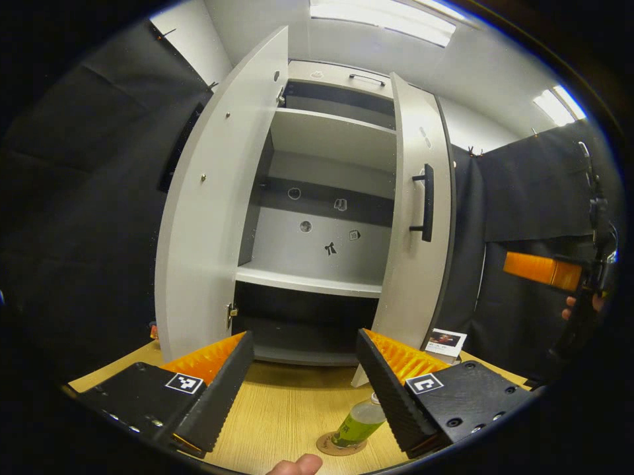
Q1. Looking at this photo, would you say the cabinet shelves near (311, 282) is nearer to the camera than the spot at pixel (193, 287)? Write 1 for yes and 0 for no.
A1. 0

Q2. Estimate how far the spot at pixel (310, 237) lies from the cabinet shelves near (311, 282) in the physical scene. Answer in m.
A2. Around 0.275 metres.

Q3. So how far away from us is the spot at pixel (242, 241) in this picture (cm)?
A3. Estimated at 50.1 centimetres.

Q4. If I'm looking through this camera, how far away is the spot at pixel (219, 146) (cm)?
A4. About 19.8 centimetres.

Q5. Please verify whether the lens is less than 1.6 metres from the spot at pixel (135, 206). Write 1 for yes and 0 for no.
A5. 1

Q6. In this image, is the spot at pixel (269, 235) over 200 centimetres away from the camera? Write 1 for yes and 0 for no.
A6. 0

